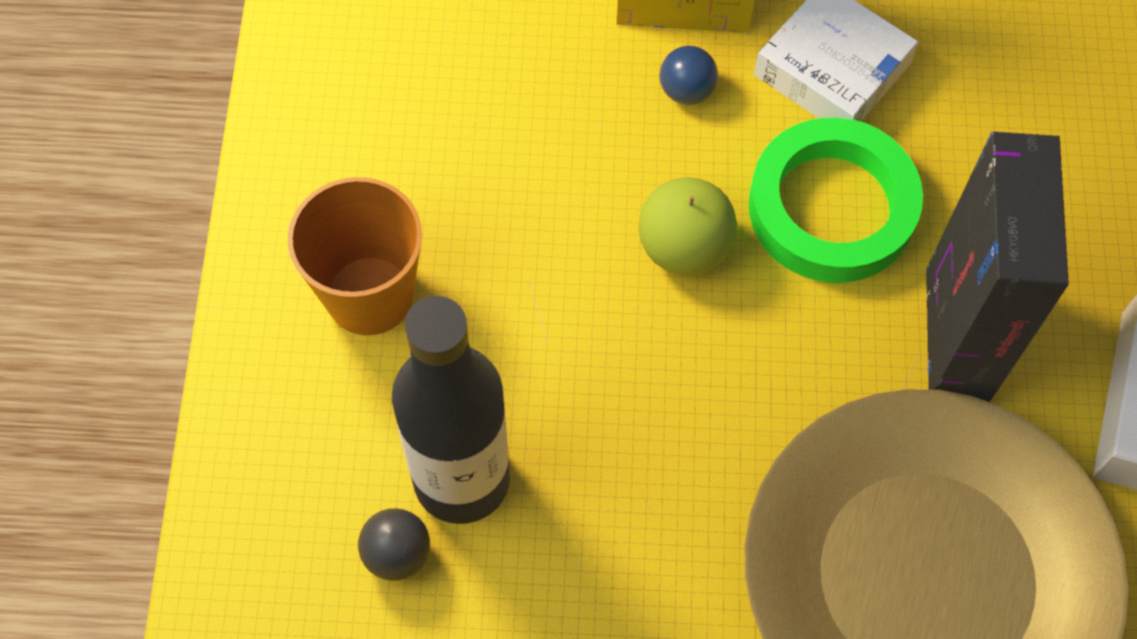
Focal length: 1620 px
**Question:** Which is at less depth: the ball near (688, 74) or pixel (126, 467)? Reply in plain English.
**Answer:** The ball near (688, 74) is nearer.

**Question:** Which is at less depth: pixel (606, 221) or the bottle near (450, 416)? Reply in plain English.
**Answer:** The bottle near (450, 416) is nearer.

**Question:** Which is at less depth: pixel (1047, 288) or pixel (915, 372)? Reply in plain English.
**Answer:** Pixel (1047, 288) is nearer.

**Question:** Depth of pixel (618, 187) from the viewer? (in cm) Reply in plain English.
**Answer:** It's 107.8cm away.

**Question:** Depth reading at pixel (309, 416)? (in cm) Reply in plain English.
**Answer:** 100.9cm.

